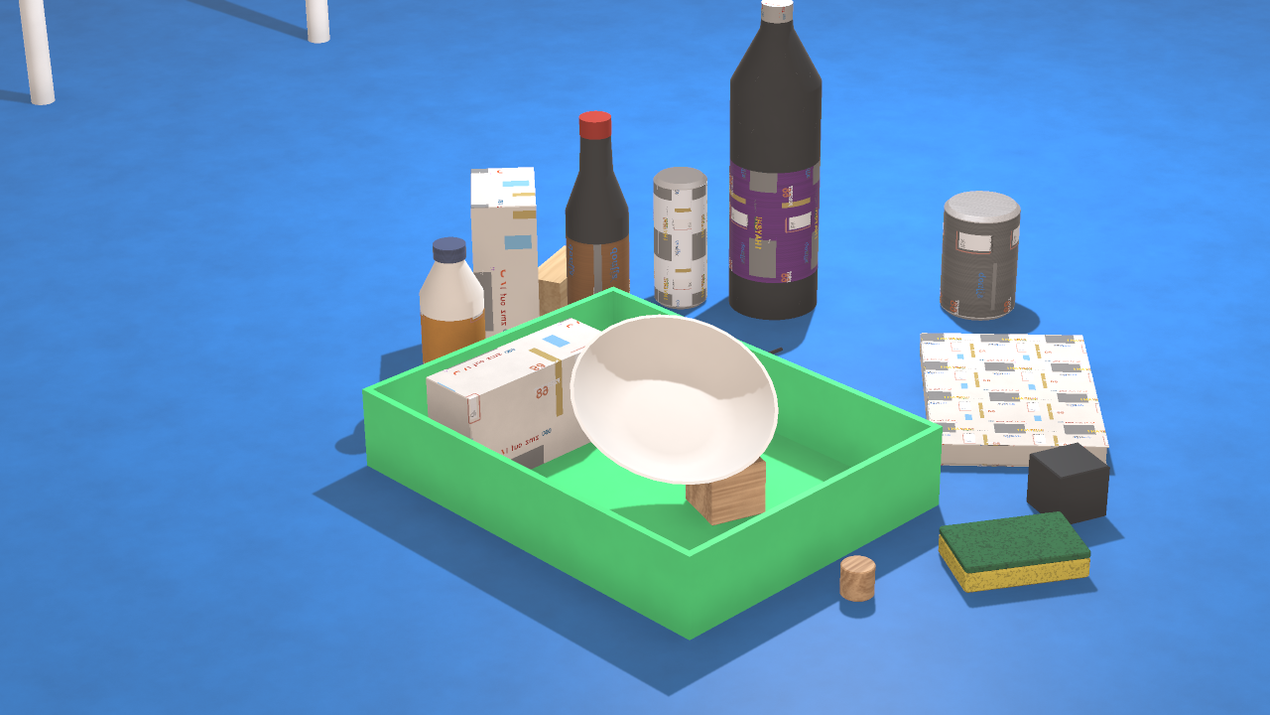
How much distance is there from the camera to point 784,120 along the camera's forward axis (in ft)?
7.723

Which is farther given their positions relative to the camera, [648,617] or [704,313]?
[704,313]

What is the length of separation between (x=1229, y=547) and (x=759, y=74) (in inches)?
25.16

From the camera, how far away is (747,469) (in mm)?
2071

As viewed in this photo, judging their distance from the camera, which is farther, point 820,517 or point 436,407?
point 436,407

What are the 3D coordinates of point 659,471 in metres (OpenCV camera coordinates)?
(0.020, 0.094, 2.053)

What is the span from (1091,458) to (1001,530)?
11.7 centimetres

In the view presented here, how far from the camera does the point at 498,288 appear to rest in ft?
7.598

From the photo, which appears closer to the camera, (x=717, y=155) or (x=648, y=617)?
(x=648, y=617)

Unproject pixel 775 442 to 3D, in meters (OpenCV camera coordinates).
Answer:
(0.125, 0.075, 2.211)

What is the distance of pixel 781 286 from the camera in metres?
2.430

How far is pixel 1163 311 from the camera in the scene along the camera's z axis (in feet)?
8.051

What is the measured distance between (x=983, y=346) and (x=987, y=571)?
405 mm

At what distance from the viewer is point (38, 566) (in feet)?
6.689

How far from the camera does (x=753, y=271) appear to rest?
7.968 feet

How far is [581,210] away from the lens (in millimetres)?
2322

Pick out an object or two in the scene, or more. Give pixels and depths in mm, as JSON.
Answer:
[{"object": "bowl", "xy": [674, 399], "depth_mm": 2110}, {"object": "bottle", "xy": [774, 172], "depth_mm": 2377}]

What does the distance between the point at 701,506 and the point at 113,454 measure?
0.535 m
